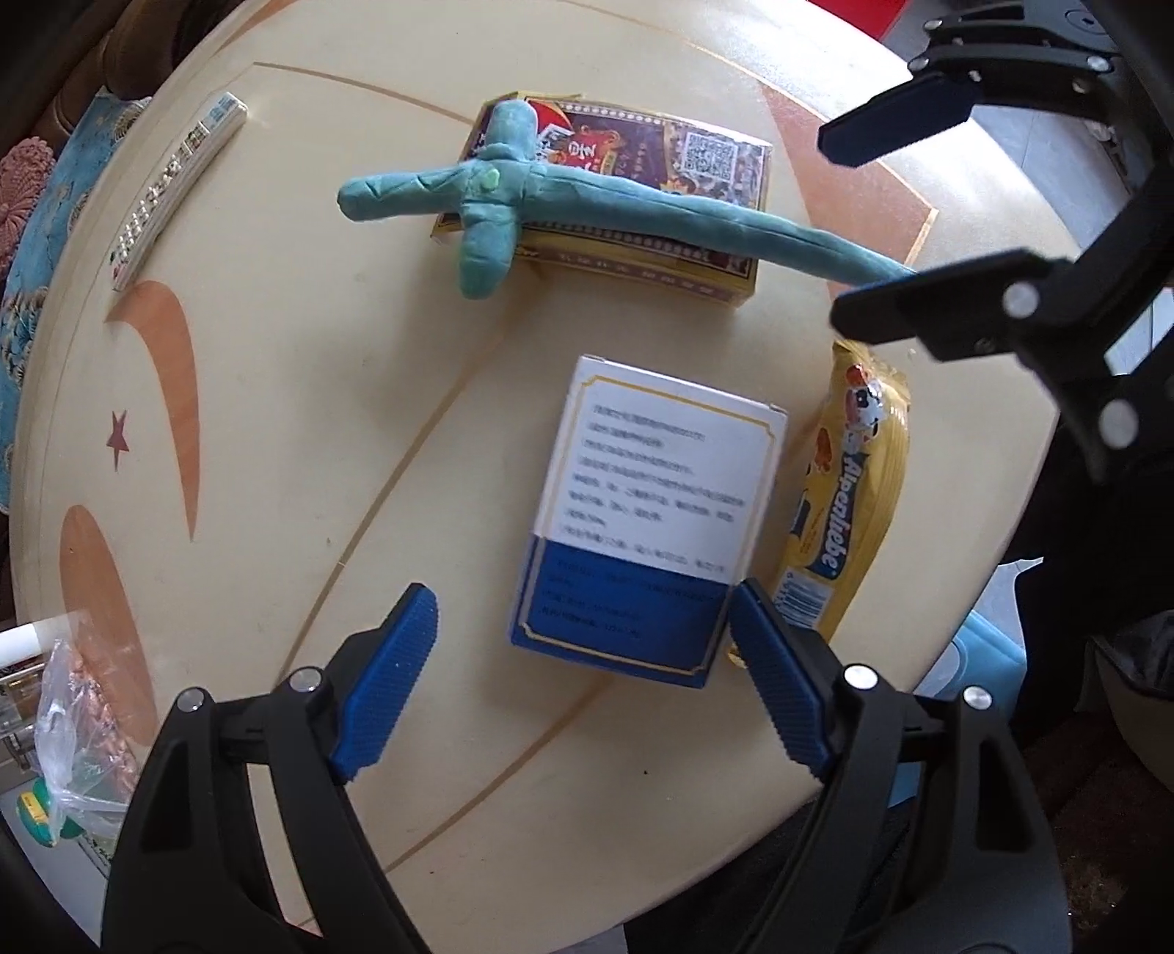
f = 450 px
Suppose the picture is rotated 270 degrees clockwise. Is the crumpled yellow Alpenliebe candy wrapper at 844,500 then in the bottom or top half?
Top.
If the long blue-green modelling-clay sword at 588,199 and the crumpled yellow Alpenliebe candy wrapper at 844,500 were packed in a box in reverse order from how the photo shows them, which side would the crumpled yellow Alpenliebe candy wrapper at 844,500 be on, right or left?
Left.
